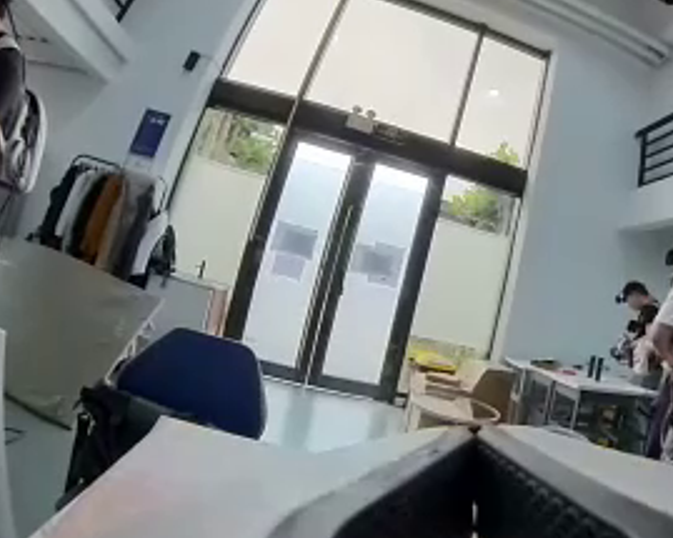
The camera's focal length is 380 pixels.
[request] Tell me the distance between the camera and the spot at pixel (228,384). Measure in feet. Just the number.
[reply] 3.8
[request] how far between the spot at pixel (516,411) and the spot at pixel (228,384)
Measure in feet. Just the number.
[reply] 8.2
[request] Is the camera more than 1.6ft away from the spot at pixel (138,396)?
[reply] yes
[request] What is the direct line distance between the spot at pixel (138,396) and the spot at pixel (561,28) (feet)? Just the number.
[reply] 16.9
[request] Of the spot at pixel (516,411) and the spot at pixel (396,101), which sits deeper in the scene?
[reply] spot at pixel (396,101)
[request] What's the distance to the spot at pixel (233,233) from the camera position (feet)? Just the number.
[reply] 12.8
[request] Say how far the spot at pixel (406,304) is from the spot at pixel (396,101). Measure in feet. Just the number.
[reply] 7.2
